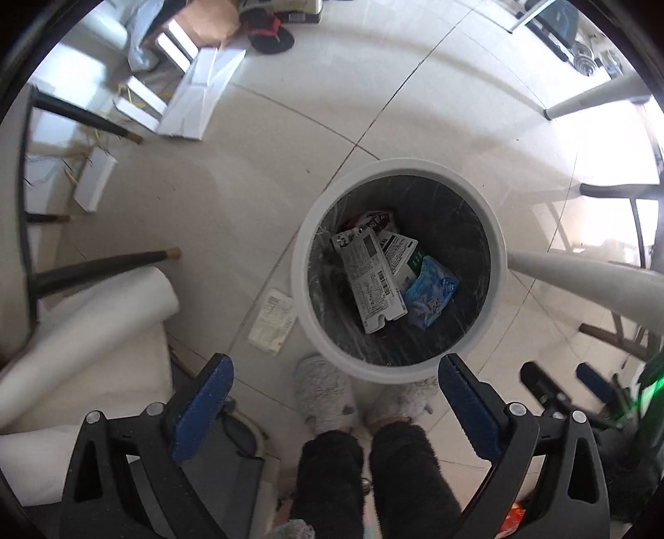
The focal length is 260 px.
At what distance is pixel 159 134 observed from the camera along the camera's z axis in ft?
1.39

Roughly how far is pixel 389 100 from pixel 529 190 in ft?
1.44

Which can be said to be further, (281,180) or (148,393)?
(281,180)

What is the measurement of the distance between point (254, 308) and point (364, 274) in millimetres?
272

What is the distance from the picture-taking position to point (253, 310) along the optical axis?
20.91 inches

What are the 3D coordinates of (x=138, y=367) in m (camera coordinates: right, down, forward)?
(-0.349, 0.157, 0.336)

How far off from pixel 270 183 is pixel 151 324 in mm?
361

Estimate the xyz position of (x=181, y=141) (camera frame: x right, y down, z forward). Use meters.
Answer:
(-0.356, -0.325, 0.450)

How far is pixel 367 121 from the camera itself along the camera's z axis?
46.9 centimetres

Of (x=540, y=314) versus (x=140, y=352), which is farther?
(x=540, y=314)

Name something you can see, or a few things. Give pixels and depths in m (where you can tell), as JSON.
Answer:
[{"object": "white round trash bin", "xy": [494, 232], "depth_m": 0.251}, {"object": "crumpled blue wrapper", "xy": [432, 292], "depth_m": 0.355}, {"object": "white-and-green box", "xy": [405, 255], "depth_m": 0.363}, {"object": "white roll", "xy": [83, 319]}, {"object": "flattened printed carton", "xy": [372, 274], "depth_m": 0.377}, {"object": "printed paper scrap", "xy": [274, 321], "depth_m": 0.536}]

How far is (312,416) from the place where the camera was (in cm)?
50.3

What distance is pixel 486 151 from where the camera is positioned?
0.49 metres

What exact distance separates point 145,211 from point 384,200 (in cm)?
54.4

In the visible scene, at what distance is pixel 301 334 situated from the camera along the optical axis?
0.55m

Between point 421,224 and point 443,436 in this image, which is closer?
point 421,224

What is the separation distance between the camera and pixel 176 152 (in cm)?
45.4

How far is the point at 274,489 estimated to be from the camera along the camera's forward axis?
49.7cm
